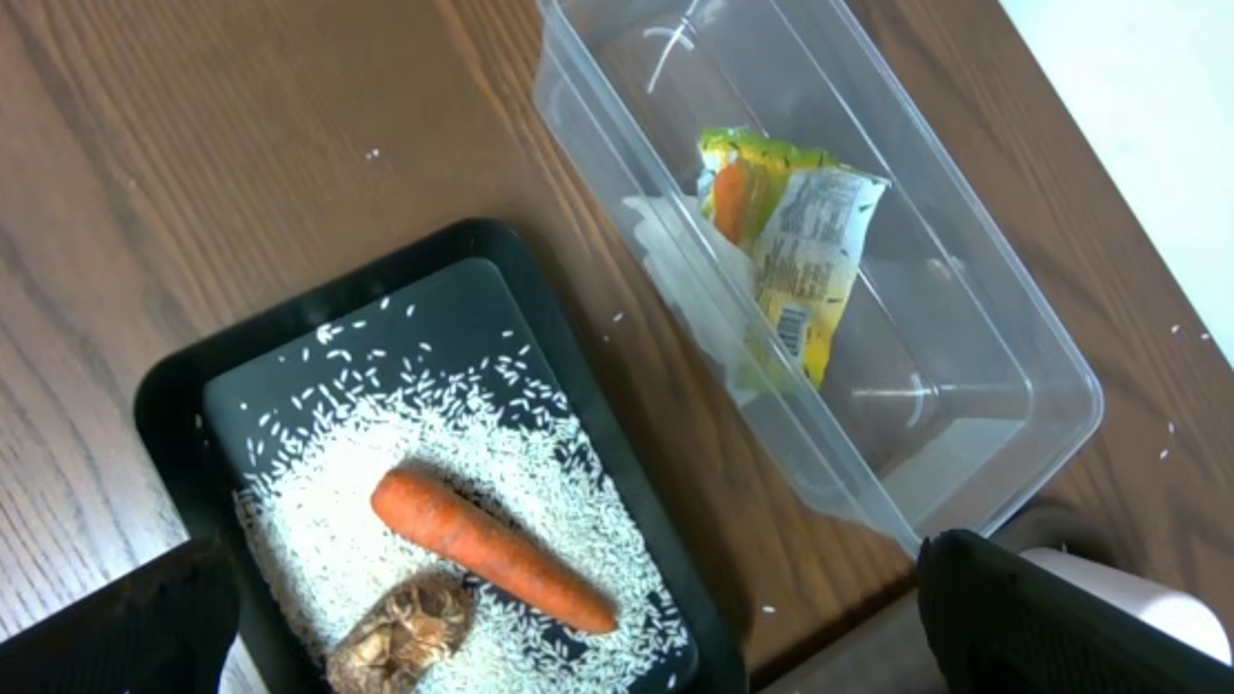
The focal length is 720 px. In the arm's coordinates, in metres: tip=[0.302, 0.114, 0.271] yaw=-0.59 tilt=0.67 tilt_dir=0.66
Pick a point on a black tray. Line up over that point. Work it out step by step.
Black tray: at (198, 457)
Spot straight below the gripper: (441, 475)
Offset right in the image ~ -0.113 m
Offset up in the image ~ 0.009 m
Image right, in the arm's axes = (cos(yaw), sin(yaw)) = (cos(-0.59), sin(-0.59)) = (0.831, -0.556)
Image up, in the arm's axes = (-sin(yaw), cos(yaw)) = (0.556, 0.831)
Move = offset right * image right + offset up * image up = -0.113 * (0.831, -0.556) + 0.009 * (0.556, 0.831) = (-0.089, 0.070) m
Goal = tip + move = (0.302, 0.114) + (-0.089, 0.070) = (0.213, 0.184) m
Distance to move = sqrt((-0.089)**2 + 0.070**2) = 0.113 m
Already lined up (within 0.02 m)? 0.113 >= 0.02, so no
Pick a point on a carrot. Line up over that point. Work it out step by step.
Carrot: at (421, 506)
Spot straight below the gripper: (441, 475)
Offset right in the image ~ -0.010 m
Offset up in the image ~ -0.013 m
Image right, in the arm's axes = (cos(yaw), sin(yaw)) = (cos(-0.59), sin(-0.59)) = (0.831, -0.556)
Image up, in the arm's axes = (-sin(yaw), cos(yaw)) = (0.556, 0.831)
Move = offset right * image right + offset up * image up = -0.010 * (0.831, -0.556) + (-0.013) * (0.556, 0.831) = (-0.016, -0.005) m
Goal = tip + move = (0.302, 0.114) + (-0.016, -0.005) = (0.286, 0.109) m
Distance to move = sqrt((-0.016)**2 + (-0.005)**2) = 0.017 m
Already lined up (within 0.02 m)? 0.017 < 0.02, so yes
